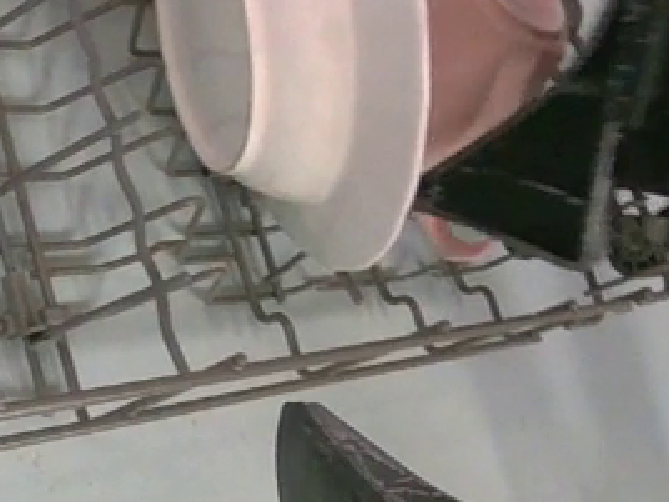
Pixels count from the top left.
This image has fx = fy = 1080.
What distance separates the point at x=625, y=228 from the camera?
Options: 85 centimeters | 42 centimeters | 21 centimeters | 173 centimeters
42 centimeters
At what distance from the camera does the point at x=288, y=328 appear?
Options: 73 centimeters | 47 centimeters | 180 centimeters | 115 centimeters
47 centimeters
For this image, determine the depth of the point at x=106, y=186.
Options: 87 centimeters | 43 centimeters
43 centimeters
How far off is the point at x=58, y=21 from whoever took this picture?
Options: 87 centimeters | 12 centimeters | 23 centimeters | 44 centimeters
44 centimeters
